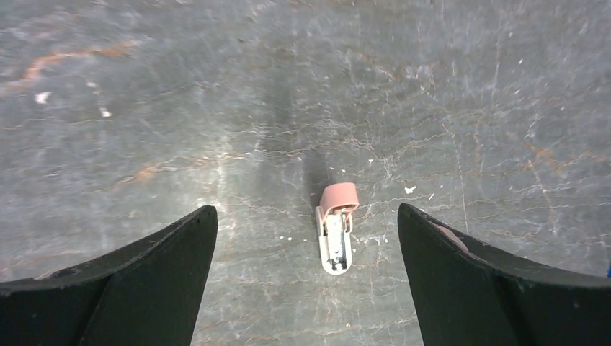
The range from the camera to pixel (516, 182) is 297 millimeters.
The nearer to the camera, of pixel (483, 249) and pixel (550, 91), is pixel (483, 249).
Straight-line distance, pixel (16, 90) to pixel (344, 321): 338 millimeters.
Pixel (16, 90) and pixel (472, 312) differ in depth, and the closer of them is pixel (472, 312).
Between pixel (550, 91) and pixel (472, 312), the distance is 298 millimeters.
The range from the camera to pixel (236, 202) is 271 millimeters.
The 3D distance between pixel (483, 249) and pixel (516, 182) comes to 254 millimeters.
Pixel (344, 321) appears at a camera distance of 297 millimeters.
